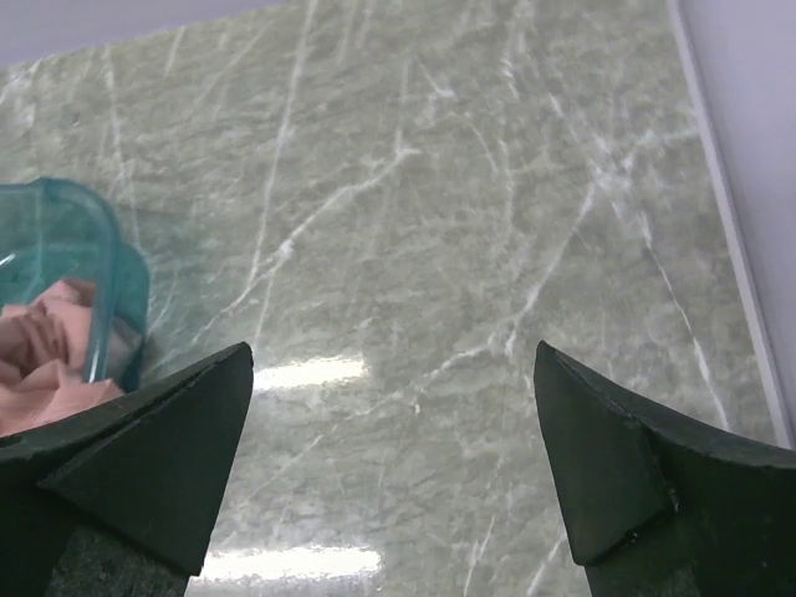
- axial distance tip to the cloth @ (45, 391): 10.9 cm
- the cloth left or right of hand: left
